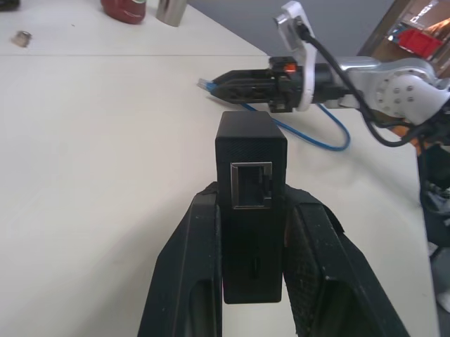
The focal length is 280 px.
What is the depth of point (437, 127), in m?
0.289
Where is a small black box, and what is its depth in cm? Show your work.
Pixel: (250, 144)
Edge pixels: (219, 207), (283, 207)
Apparent size = 283 − 219 = 64 px
Actual size ≈ 1.8 cm
Distance = focal length × actual size / apparent size = 280 × 1.8 / 64 = 7.9 cm
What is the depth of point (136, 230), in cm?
15.9
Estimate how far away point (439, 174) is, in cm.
33.8
